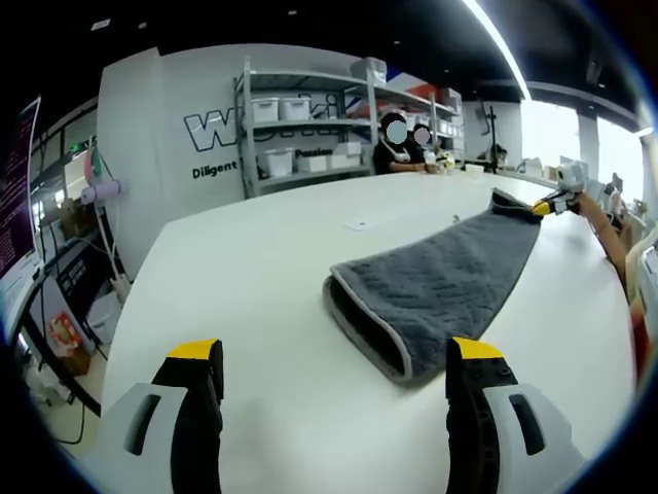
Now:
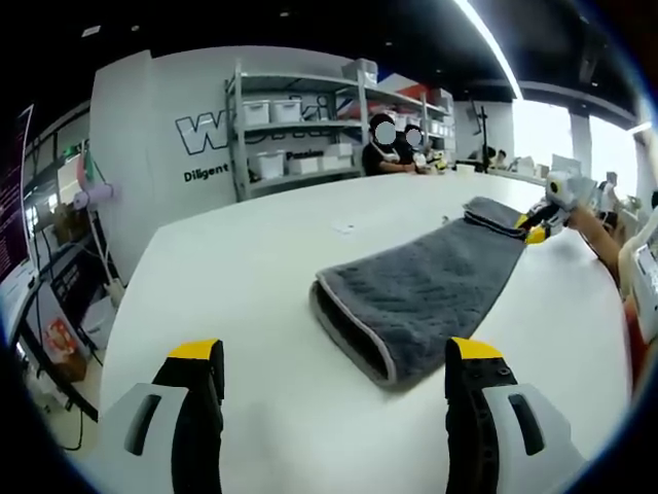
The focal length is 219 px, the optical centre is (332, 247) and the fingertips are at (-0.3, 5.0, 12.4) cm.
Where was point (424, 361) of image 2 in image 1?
[438, 357]
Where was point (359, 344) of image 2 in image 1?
[374, 340]
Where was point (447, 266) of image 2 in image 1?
[459, 264]
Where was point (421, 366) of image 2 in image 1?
[435, 362]
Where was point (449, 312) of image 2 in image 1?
[463, 309]
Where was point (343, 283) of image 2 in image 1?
[358, 278]
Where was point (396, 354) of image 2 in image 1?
[413, 350]
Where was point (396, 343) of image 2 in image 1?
[412, 338]
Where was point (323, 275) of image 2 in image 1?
[337, 270]
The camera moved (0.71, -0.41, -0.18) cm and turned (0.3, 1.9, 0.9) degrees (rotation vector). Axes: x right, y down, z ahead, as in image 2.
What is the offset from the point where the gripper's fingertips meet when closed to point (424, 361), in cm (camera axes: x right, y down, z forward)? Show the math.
In image 1: (438, 357)
Lens distortion: too large to triangulate
Estimated depth ≈ 14.1 cm
Right of the camera ≈ 7.0 cm
Down from the camera ≈ 8.8 cm
Offset = (right, down, depth) − fingertips = (7.0, 8.8, 14.1) − (-0.3, 5.0, 12.4) = (7.3, 3.8, 1.7) cm
Is that point where the fingertips would close? no
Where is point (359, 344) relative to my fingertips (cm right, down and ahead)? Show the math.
In image 1: (374, 340)
Lens distortion: small
Corrected for the turn = (374, 340) rotated by (-0.3, -1.9, -0.9) degrees = (368, 340)
Shift in x = 368 − 359 = 9 px, too small to triangulate
Estimated depth ≈ 17.4 cm
Right of the camera ≈ 2.3 cm
Down from the camera ≈ 8.3 cm
Offset = (right, down, depth) − fingertips = (2.3, 8.3, 17.4) − (-0.3, 5.0, 12.4) = (2.6, 3.3, 5.0) cm
Is that point where the fingertips would close? no
